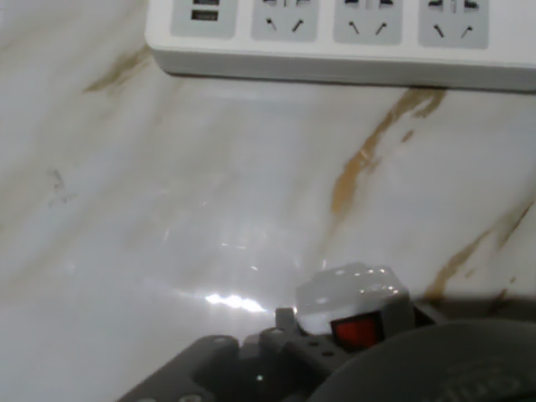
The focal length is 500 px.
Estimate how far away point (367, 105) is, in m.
0.279
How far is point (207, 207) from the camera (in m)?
0.275
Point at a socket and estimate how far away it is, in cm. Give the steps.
Pixel: (360, 40)
Endpoints: (334, 22), (401, 22)
Apparent size = 401 - 334 = 67 px
Physical size ≈ 3.3 cm
Distance from the camera = focal length × physical size / apparent size = 500 × 3.3 / 67 = 24.6 cm
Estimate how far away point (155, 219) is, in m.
0.276
